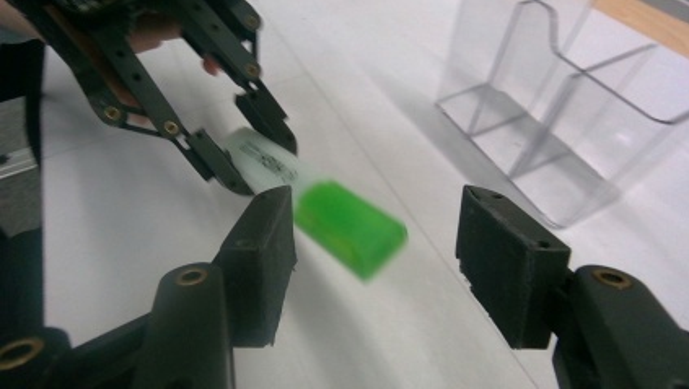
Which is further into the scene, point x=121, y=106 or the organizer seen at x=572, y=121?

the organizer seen at x=572, y=121

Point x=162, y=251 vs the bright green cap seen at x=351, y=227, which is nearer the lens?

That would be the bright green cap seen at x=351, y=227.

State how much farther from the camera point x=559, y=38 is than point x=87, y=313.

Looks like 3.2 centimetres.

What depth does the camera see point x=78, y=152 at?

24.5 centimetres, roughly.

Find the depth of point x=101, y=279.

Point x=101, y=279 sits about 19.2 centimetres away.

